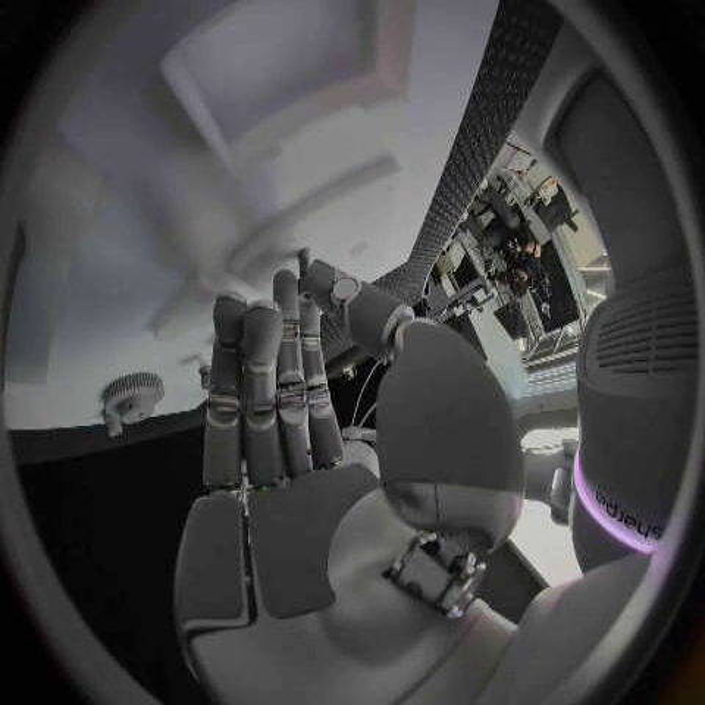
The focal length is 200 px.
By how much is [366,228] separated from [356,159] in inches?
2.10

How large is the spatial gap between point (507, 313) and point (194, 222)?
3353 mm

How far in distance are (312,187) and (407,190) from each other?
78mm

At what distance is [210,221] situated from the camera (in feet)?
0.23

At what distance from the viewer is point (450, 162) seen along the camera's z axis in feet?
0.39

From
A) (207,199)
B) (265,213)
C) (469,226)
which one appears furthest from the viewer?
(469,226)

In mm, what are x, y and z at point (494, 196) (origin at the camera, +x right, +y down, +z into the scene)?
(1482, -1269, 1449)

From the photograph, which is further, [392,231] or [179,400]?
[179,400]

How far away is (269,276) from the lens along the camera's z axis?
0.12m

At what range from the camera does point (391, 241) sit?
0.595 ft

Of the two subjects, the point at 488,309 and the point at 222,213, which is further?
the point at 488,309

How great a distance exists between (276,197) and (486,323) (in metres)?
3.31

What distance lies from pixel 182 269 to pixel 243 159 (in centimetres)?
5.7

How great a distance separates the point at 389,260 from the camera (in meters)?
0.22

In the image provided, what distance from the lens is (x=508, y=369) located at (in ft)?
8.34

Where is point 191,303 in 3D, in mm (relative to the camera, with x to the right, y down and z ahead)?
(-99, -24, 99)

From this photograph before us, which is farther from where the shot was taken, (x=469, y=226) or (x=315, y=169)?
(x=469, y=226)

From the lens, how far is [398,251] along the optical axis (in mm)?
213

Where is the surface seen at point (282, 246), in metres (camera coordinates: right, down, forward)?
(-0.039, -0.049, 0.106)

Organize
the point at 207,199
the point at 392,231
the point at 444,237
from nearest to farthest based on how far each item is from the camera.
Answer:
the point at 207,199 < the point at 392,231 < the point at 444,237

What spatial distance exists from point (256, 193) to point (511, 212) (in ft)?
7.69

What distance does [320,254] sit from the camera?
13.6 centimetres

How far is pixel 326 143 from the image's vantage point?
70 mm
